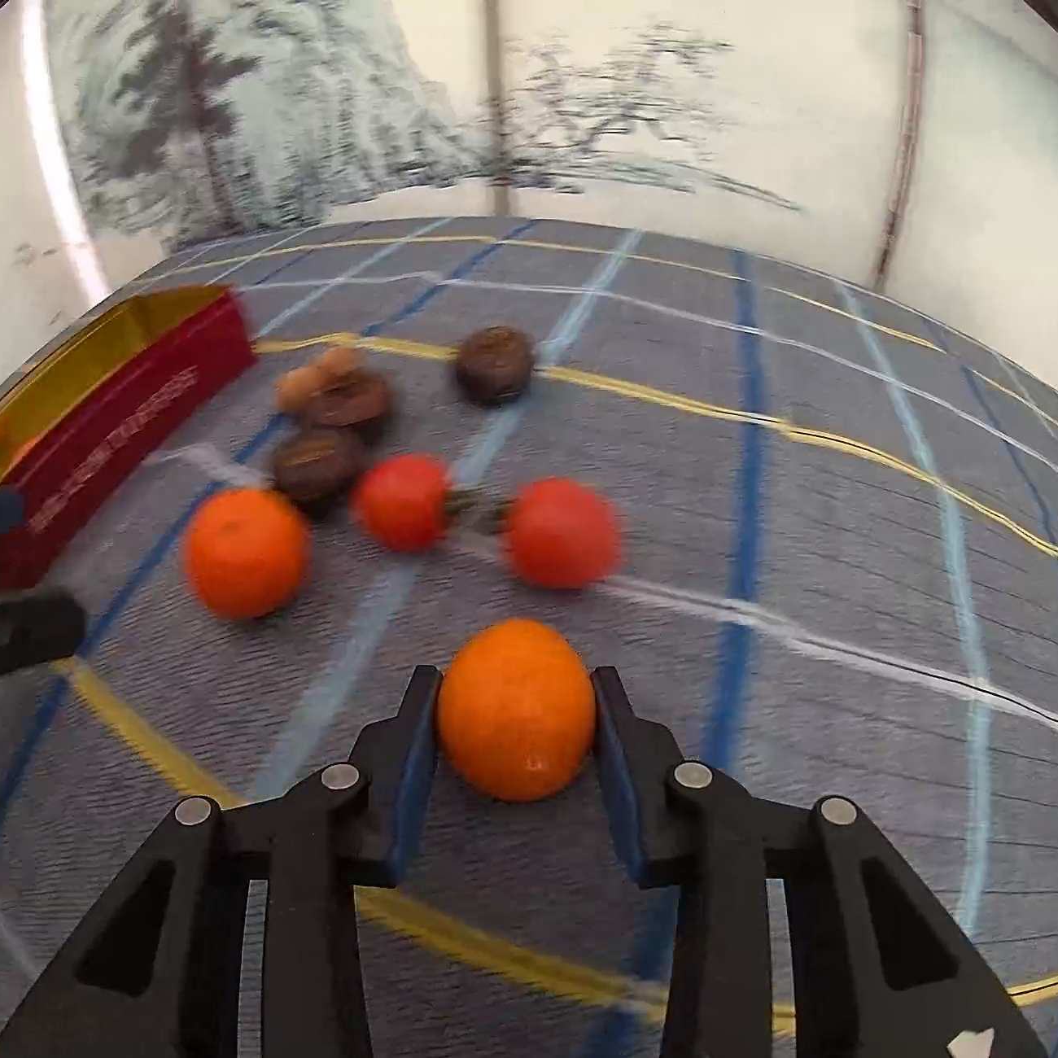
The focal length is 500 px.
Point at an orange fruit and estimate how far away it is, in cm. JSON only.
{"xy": [514, 710], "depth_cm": 9.3}
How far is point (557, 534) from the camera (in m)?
0.135
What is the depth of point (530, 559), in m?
0.139
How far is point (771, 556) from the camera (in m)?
0.156
